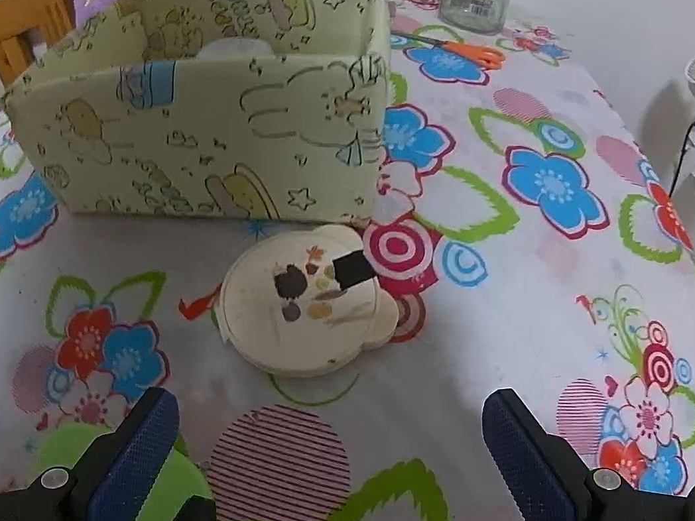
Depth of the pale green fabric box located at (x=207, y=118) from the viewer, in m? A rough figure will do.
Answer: 0.16 metres from the camera.
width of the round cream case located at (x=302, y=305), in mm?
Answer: It's about 75 millimetres across.
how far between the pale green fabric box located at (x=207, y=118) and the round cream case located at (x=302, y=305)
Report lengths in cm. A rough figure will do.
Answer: Close to 9 centimetres.
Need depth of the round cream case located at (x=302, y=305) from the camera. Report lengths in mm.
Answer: About 183 millimetres.
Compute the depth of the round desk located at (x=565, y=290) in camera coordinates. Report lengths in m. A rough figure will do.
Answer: Roughly 0.20 metres.
